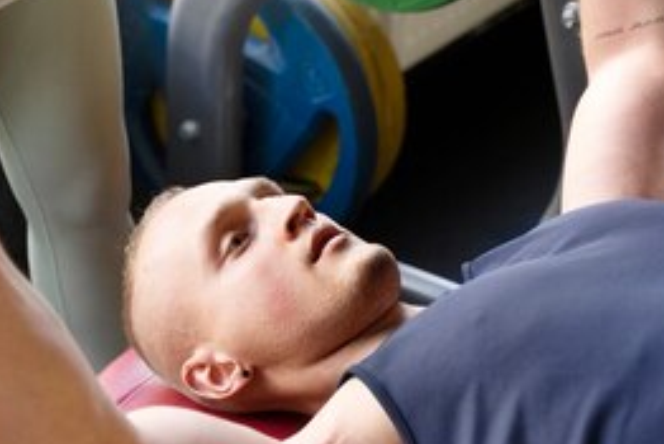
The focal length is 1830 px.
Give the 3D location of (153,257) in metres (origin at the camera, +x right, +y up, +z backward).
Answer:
(-0.17, -0.03, -1.72)

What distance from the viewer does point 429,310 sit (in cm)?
146

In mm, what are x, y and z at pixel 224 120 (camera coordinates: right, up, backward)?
(-154, 145, -2602)

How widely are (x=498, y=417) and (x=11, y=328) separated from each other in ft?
1.33

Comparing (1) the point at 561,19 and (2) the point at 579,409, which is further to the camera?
(1) the point at 561,19

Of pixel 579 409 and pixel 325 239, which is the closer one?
pixel 579 409

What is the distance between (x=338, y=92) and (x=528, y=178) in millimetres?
632

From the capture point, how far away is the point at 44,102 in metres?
1.99

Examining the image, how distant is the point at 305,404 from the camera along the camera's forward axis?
1685mm

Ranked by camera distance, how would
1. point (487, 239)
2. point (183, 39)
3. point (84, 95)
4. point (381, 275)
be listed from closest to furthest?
point (381, 275) < point (84, 95) < point (183, 39) < point (487, 239)

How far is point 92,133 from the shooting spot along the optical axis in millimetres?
2043

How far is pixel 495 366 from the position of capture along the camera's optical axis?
138 centimetres

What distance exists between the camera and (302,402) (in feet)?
5.51

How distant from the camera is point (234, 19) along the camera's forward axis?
8.20 feet

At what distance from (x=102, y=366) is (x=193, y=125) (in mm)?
571

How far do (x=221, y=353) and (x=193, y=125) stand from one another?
39.9 inches

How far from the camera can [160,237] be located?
5.63ft

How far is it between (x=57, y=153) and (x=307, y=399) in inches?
20.1

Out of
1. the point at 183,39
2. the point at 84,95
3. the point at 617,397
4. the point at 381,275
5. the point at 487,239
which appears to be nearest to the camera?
the point at 617,397

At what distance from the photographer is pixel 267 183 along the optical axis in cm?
176

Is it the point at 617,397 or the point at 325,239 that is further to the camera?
the point at 325,239

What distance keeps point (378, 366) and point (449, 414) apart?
7 cm

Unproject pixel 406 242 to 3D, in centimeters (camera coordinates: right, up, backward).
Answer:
(12, -3, -301)
